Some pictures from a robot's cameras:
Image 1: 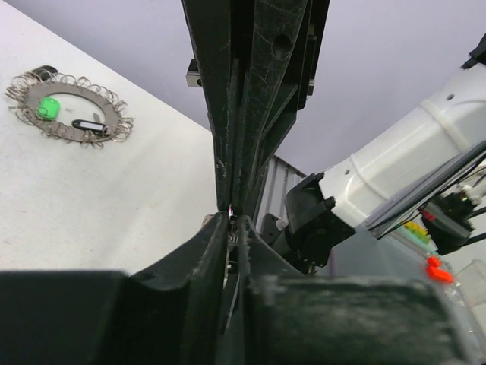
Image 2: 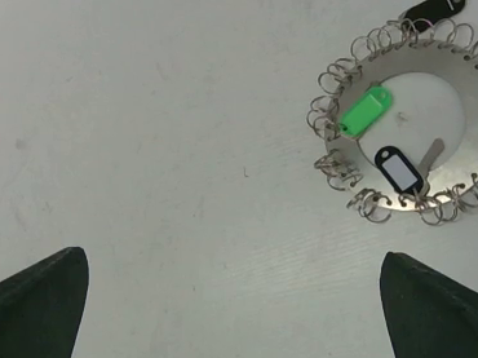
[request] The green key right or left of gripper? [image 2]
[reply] right
